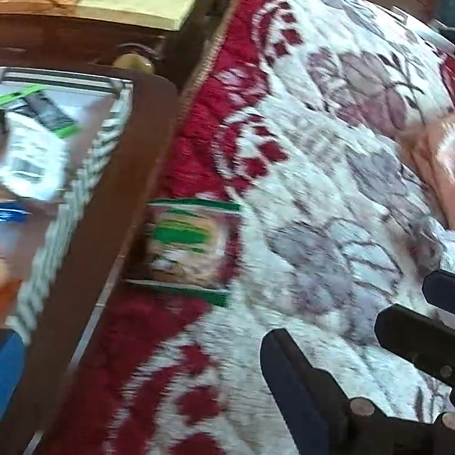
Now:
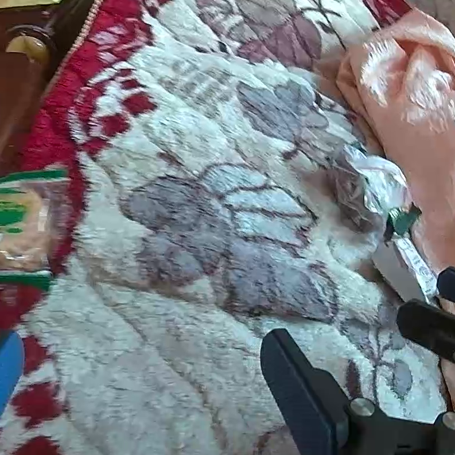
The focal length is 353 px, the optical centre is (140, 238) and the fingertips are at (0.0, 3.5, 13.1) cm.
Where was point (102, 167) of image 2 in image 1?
[249, 205]
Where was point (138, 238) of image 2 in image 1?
[288, 272]
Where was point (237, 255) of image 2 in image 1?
[356, 296]
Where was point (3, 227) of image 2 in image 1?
[185, 245]
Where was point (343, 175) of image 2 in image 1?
[425, 242]
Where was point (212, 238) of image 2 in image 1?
[339, 280]
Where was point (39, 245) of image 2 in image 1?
[216, 267]
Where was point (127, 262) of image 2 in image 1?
[281, 291]
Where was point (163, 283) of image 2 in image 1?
[306, 311]
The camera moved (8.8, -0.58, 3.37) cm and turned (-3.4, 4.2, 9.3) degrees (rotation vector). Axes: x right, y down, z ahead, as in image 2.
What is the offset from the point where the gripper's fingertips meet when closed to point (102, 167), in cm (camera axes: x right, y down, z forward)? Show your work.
Same point in image 1: (249, 205)
Lens distortion: small
With the camera's turn undone = (249, 205) rotated by (3.4, -4.2, -9.3) degrees = (214, 170)
Disparity in x = 214 − 102 = 112 px
Pixels from centre = 214 − 140 = 74 px
Depth = (focal length × move right − pixels from centre × move ahead) / disparity = (353 × 8.8 − 74 × 3.37) / 112 = (3106.4 − 249.38) / 112 = 2857.02 / 112 = 25.5 cm
Right of the camera = (x − centre x) × depth / focal length = (102 − 140) × 25.5 / 353 = -2.7 cm
Down from the camera = (y − centre y) × depth / focal length = (167 − 238) × 25.5 / 353 = -5.1 cm
From the fingertips = (right, down, depth) − fingertips = (-2.7, -5.1, 25.5) − (0.0, 3.5, 13.1) = (-2.7, -8.6, 12.4) cm
Would the fingertips close on that exact spot? no
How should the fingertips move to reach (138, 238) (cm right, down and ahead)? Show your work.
Same point in image 1: (288, 272)
Lens distortion: too large to triangulate
Depth by eye ≈ 20.3 cm
Right of the camera = (x − centre x) × depth / focal length = (138 − 140) × 20.3 / 353 = -0.1 cm
Down from the camera = (y − centre y) × depth / focal length = (238 − 238) × 20.3 / 353 = 0.0 cm
From the fingertips = (right, down, depth) − fingertips = (-0.1, 0.0, 20.3) − (0.0, 3.5, 13.1) = (-0.1, -3.5, 7.2) cm
Would the fingertips close on that exact spot? no
